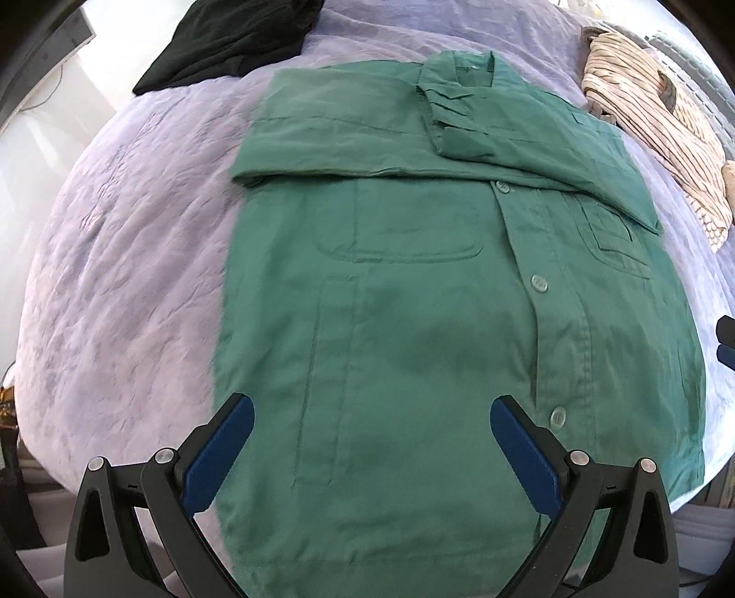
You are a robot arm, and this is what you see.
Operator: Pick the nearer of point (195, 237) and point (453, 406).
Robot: point (453, 406)
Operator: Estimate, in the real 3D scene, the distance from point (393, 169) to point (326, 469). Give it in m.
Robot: approximately 0.261 metres
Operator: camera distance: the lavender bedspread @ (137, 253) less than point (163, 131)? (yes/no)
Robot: yes
